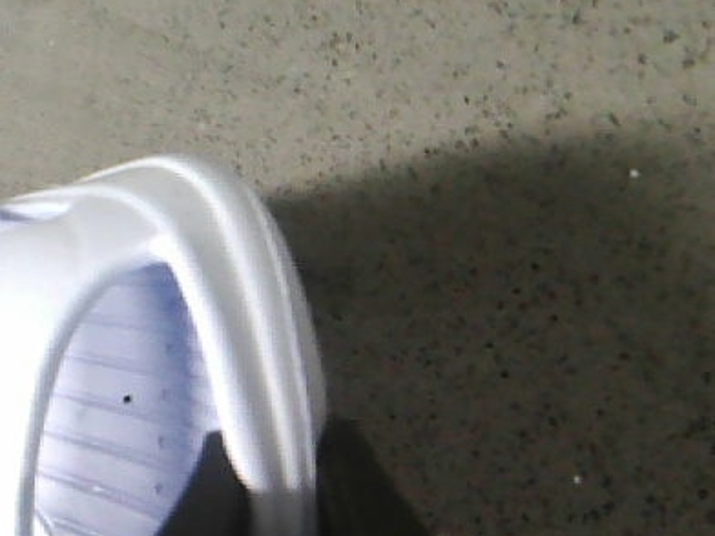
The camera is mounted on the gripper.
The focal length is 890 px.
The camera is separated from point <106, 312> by 155 millimeters.
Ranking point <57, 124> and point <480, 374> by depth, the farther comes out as point <57, 124>.
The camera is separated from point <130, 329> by 153 millimeters.
